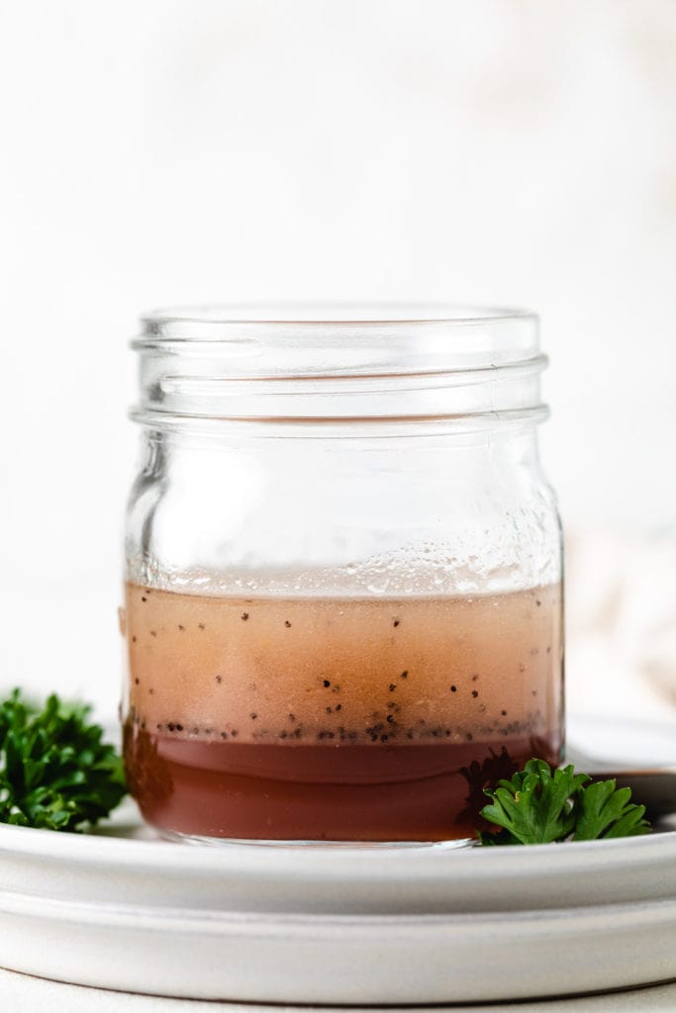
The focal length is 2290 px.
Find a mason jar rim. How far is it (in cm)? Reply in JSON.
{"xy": [338, 361], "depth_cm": 39.3}
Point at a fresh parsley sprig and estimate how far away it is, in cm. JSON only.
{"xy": [558, 808], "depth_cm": 37.7}
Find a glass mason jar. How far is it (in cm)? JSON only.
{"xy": [337, 575], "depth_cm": 38.9}
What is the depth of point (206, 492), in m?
0.404
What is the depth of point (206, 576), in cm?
39.8
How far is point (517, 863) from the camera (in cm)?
34.6
